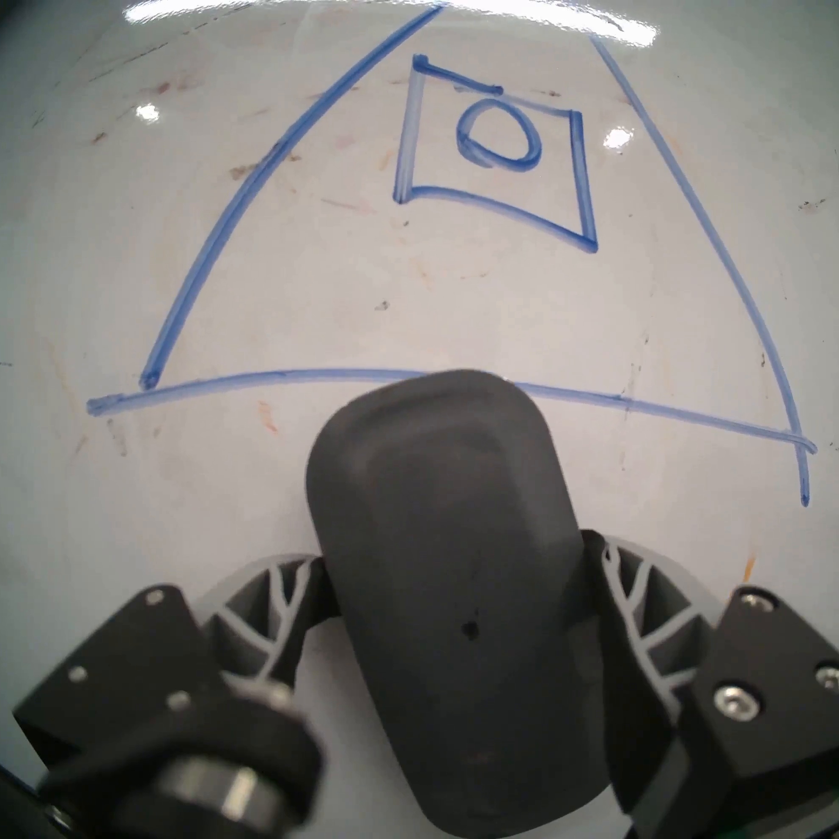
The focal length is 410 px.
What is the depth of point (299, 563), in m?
0.09
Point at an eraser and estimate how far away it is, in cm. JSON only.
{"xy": [441, 527], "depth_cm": 9.1}
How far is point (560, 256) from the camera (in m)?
0.12
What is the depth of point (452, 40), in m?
0.12
